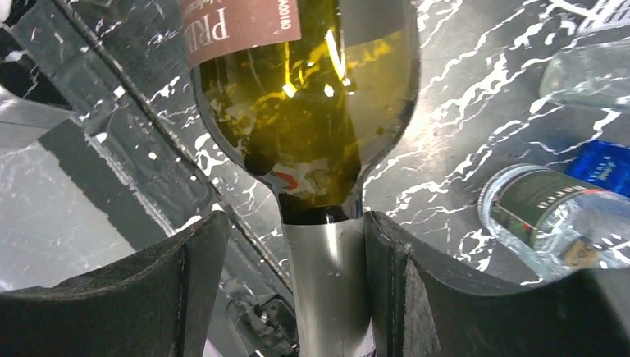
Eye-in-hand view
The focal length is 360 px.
I'm trying to tell which is farther from the camera, the point at (604, 171) or the point at (452, 353).
The point at (604, 171)
How far is the point at (558, 214) away from the point at (452, 353)?
Around 28cm
Tell me the distance from the viewpoint to the point at (36, 226).
Around 42cm
Checking: how far is the point at (274, 39) from my camera right now?
Around 10cm
Check: the point at (558, 214) nearer than 70cm to camera? True or false?
True
The point at (358, 221) and the point at (269, 92): which is further from the camera?
The point at (358, 221)
How far apart are the point at (36, 226) and the point at (358, 221) in real space, point to point?
Around 46cm
What is the Euclidean distance between the point at (274, 39) and the point at (604, 171)?
Around 39cm
